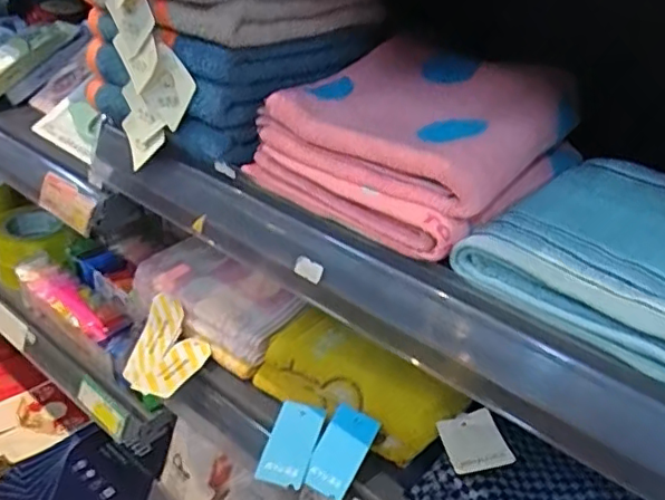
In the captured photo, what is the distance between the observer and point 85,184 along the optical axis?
0.678m

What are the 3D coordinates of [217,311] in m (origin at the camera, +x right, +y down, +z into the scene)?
(-0.116, 0.062, 0.646)

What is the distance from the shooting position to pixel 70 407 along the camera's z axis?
1409 mm

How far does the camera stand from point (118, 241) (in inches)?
45.15

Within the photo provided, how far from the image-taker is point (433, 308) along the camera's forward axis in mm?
380

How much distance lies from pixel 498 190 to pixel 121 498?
0.898 m

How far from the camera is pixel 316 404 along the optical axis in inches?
22.64

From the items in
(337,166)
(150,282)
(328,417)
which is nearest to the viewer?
(337,166)

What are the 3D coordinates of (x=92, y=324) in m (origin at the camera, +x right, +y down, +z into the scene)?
(-0.333, 0.103, 0.893)

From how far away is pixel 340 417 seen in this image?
54.8 centimetres

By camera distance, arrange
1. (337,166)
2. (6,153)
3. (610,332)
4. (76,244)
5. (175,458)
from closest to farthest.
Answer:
(610,332) → (337,166) → (175,458) → (6,153) → (76,244)

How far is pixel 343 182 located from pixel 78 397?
0.621 metres

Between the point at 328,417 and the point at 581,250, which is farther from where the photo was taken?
the point at 328,417

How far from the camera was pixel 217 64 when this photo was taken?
1.576 ft

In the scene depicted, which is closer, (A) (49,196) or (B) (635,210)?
(B) (635,210)

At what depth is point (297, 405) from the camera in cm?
57.3

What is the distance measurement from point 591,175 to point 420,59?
0.595ft

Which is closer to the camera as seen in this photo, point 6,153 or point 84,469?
point 6,153

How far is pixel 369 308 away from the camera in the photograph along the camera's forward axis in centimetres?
40.0

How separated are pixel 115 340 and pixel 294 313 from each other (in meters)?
0.308

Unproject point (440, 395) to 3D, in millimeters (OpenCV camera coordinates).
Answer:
(90, 122, 539)

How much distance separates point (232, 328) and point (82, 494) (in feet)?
2.102

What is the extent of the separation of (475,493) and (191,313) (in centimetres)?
34.8
